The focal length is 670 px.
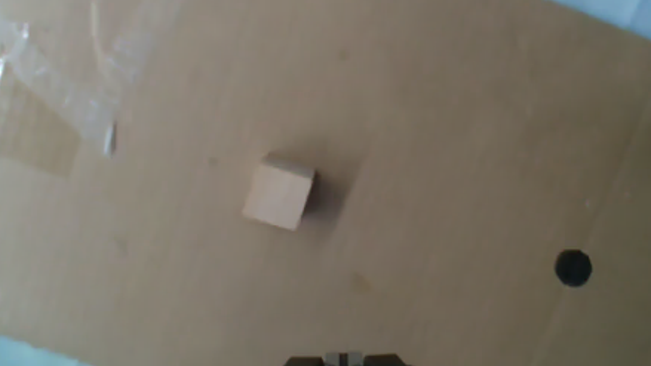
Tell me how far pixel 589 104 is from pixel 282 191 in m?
0.173

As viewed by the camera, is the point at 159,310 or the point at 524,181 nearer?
the point at 524,181

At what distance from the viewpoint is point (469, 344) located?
39.3 centimetres

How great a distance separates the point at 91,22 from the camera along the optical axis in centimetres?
36.3

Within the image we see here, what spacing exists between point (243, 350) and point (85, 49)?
0.192 meters

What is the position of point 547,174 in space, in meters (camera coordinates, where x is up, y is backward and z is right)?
(0.005, -0.367, 0.123)

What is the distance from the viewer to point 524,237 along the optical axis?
1.232 feet

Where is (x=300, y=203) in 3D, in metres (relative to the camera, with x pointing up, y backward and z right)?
(-0.011, -0.362, -0.014)

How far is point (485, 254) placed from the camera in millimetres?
379

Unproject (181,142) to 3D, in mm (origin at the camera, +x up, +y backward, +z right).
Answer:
(22, -375, -80)

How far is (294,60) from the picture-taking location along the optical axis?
1.184 feet

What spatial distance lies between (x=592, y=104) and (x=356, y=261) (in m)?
0.156

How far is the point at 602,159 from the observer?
0.363 m

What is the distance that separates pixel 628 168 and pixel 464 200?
0.298ft

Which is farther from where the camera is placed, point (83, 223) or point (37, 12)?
point (83, 223)

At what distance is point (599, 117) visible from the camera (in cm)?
35.8

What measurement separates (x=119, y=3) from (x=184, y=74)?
49 millimetres

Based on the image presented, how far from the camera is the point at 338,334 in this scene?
1.299 ft

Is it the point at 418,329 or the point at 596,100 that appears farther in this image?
the point at 418,329

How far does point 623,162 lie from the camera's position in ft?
1.191

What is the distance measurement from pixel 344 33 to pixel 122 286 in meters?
0.195
